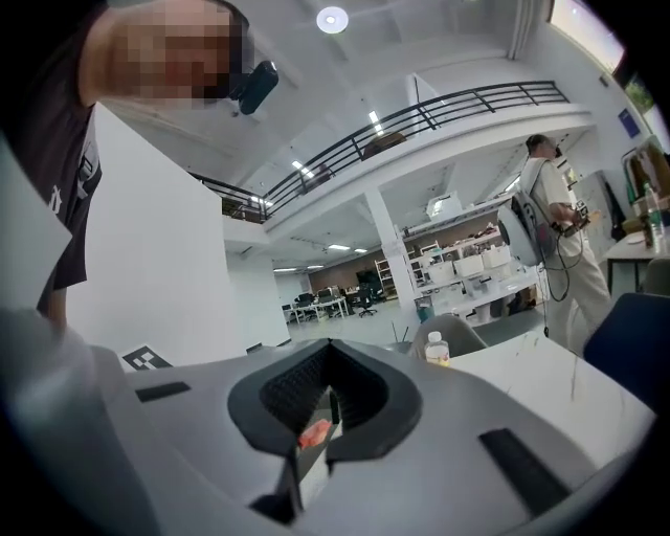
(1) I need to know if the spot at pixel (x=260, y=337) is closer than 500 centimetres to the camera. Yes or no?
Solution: yes
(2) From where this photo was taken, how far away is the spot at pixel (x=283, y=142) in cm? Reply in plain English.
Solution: Somewhere near 352 centimetres.
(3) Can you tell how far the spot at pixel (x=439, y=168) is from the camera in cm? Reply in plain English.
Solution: Roughly 188 centimetres.
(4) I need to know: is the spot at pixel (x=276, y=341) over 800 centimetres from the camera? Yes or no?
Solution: no
